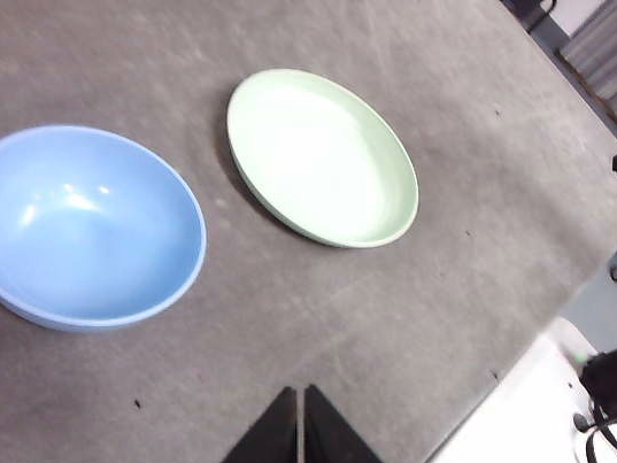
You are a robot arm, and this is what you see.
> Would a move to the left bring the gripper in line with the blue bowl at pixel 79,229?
Yes.
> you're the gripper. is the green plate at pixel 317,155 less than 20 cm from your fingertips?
No.
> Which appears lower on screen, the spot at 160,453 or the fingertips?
The spot at 160,453.
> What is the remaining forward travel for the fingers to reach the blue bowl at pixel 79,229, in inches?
9.1
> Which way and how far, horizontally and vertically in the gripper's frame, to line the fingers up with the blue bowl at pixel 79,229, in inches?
left 5.8 and down 0.8
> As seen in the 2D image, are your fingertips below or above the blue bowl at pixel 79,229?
Below.
